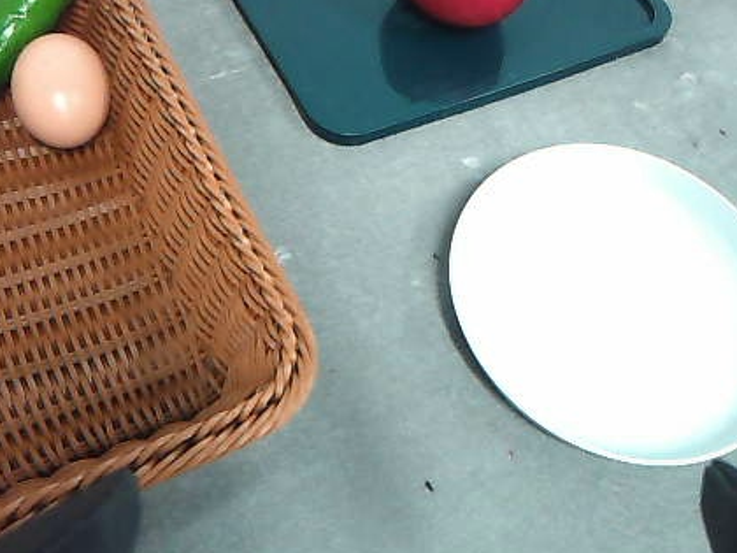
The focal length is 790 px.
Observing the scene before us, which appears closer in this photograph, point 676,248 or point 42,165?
point 42,165

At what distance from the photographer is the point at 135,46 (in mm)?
386

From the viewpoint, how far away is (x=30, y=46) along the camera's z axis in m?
0.390

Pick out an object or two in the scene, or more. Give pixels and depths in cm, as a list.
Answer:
- egg (60, 88): 38.3 cm

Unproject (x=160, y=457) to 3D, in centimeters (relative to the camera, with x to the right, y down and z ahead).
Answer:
(-7.4, 6.5, 29.0)

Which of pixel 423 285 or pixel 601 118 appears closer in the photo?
pixel 423 285

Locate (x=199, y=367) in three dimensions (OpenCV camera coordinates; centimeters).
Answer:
(-7.6, 4.1, 36.3)

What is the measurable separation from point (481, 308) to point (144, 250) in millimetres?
166

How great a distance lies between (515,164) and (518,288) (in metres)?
0.074

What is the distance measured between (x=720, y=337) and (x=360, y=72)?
252mm

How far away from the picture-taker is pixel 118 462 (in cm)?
28.5

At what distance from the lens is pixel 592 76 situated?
19.96 inches

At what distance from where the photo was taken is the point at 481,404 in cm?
38.3

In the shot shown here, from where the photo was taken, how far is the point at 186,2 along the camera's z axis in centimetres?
48.9

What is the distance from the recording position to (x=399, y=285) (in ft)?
1.348

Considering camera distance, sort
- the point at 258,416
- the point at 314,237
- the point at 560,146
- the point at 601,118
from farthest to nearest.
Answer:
the point at 601,118 > the point at 560,146 > the point at 314,237 > the point at 258,416

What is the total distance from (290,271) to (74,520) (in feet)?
0.993

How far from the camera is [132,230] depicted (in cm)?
39.3
